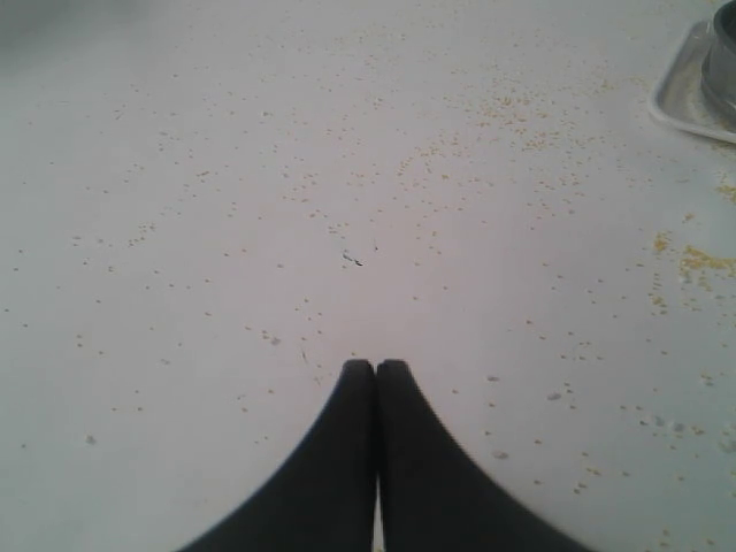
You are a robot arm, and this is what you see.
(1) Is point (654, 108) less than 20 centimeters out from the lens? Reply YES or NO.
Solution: NO
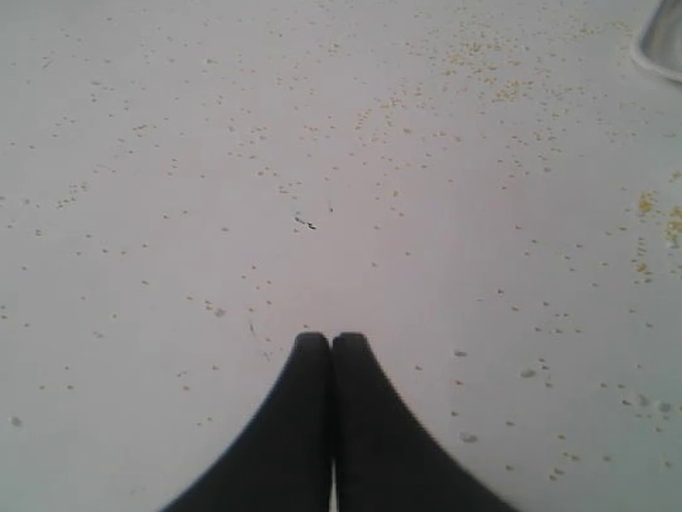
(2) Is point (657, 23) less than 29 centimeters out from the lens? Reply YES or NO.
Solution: NO
